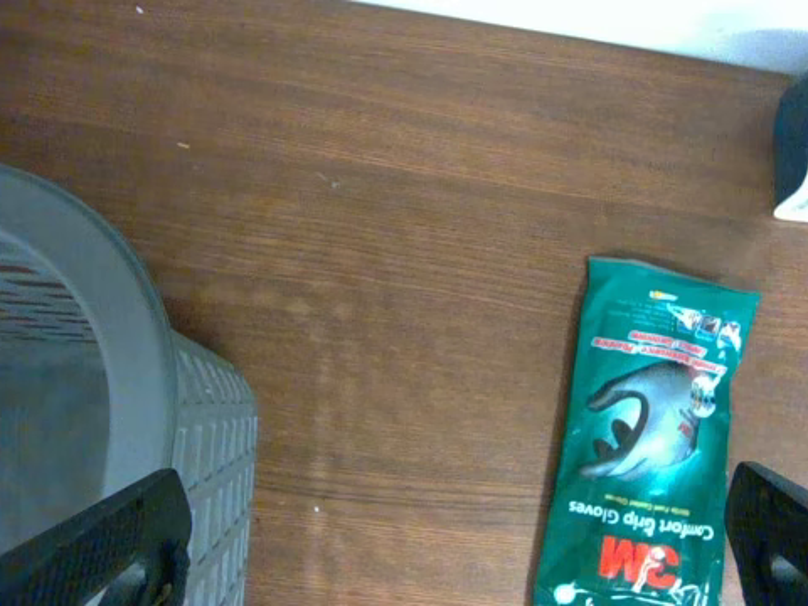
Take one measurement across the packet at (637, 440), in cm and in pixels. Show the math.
True size ≈ 12.6 cm
Opposite edges: (566, 430), (726, 453)
Apparent size = √((726 - 566)² + (453 - 430)²) = 162 px
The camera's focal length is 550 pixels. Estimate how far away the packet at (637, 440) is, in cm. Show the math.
Distance = focal length · true size / apparent size = 550 · 12.6 / 162 = 42.8 cm
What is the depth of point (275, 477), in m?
0.415
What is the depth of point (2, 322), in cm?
32.7
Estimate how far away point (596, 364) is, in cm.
43.5
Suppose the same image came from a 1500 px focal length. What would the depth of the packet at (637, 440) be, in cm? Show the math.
Distance = focal length · true size / apparent size = 1500 · 12.6 / 162 = 116.7 cm
